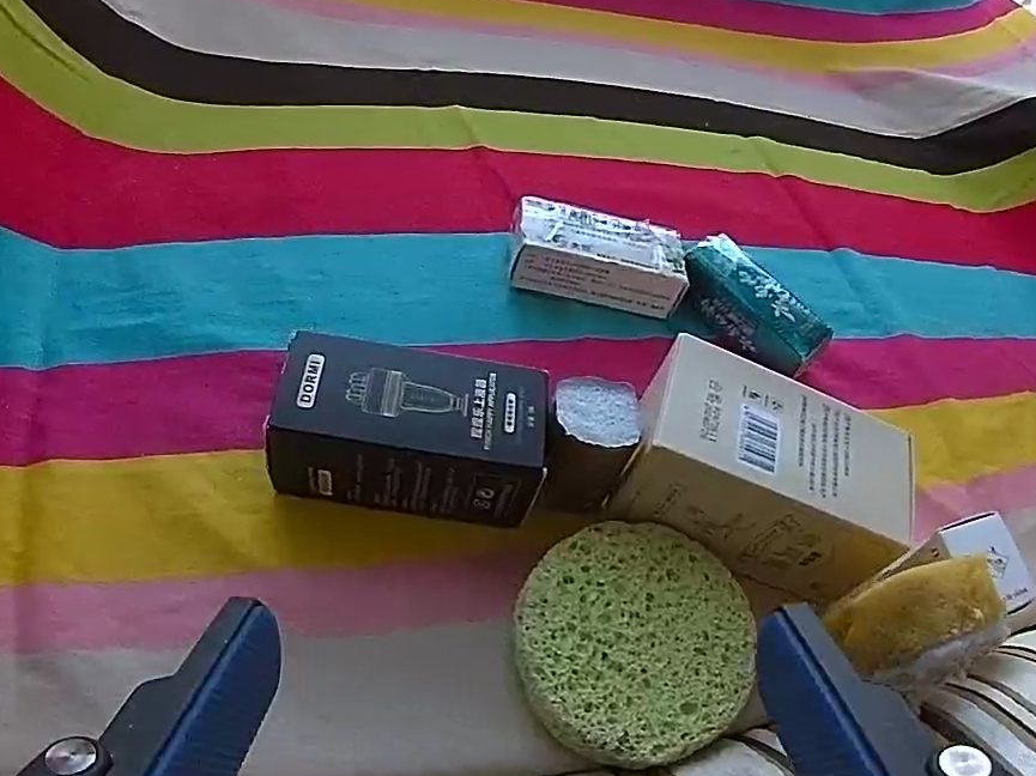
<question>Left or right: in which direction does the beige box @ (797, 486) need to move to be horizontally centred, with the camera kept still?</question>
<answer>Left.</answer>
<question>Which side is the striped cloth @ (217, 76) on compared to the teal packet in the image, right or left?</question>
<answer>Left.</answer>
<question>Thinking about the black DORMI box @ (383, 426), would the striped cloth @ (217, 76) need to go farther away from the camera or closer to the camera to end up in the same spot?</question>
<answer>Closer.</answer>
